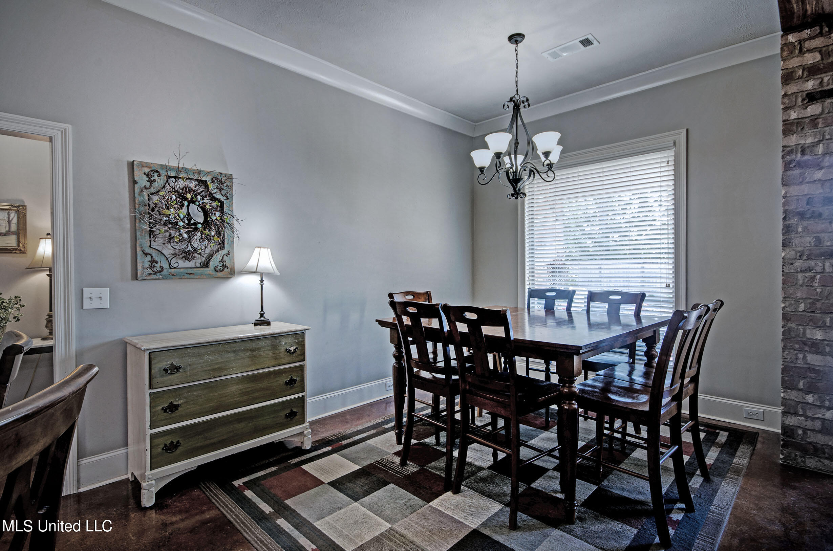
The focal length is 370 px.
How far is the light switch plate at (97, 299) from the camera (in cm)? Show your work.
Edge pixels: (82, 298), (109, 298)
Real size ≈ 16.6 cm
Size in the image = 109 - 82 = 27 px
Depth = focal length × real size / size in the image = 370 × 16.6 / 27 = 227.5 cm
